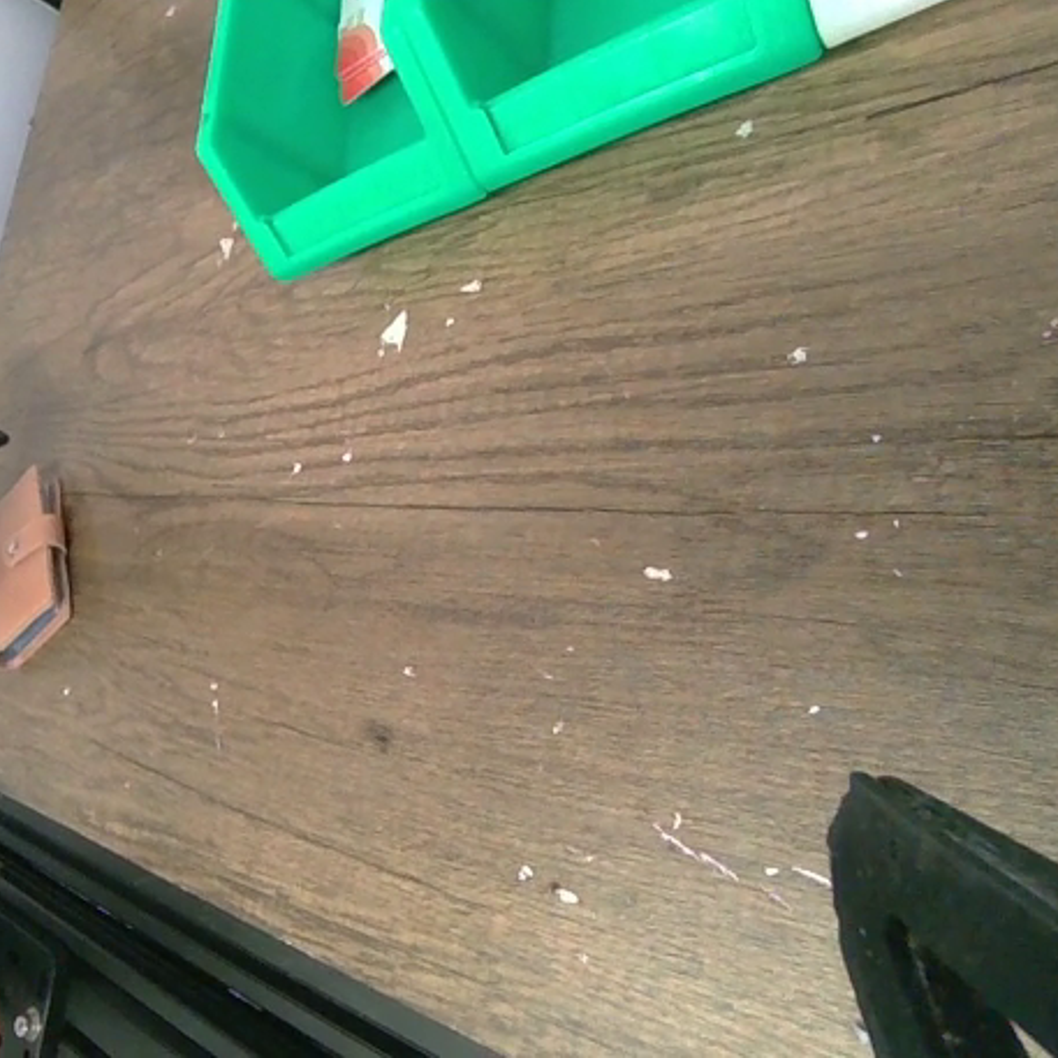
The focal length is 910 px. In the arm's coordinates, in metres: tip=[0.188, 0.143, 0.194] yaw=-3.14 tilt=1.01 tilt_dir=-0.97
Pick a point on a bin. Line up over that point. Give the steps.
Bin: pixel (498, 26)
Where the gripper would land: (908, 826)
Gap right in the image: about -0.084 m
Gap up in the image: about 0.284 m
Image right, in the arm's axes = (cos(yaw), sin(yaw)) = (cos(-3.14), sin(-3.14)) = (-1.000, -0.002)
Image up, in the arm's axes = (-sin(yaw), cos(yaw)) = (0.002, -1.000)
Move = gap right * image right + gap up * image up = -0.084 * (-1.000, -0.002) + 0.284 * (0.002, -1.000) = (0.085, -0.284) m
Target = tip + move = (0.188, 0.143) + (0.085, -0.284) = (0.273, -0.141) m
Distance to move = sqrt(0.085^2 + (-0.284)^2) = 0.296 m
Already lined up (within 0.02 m)? 0.296 >= 0.02, so no
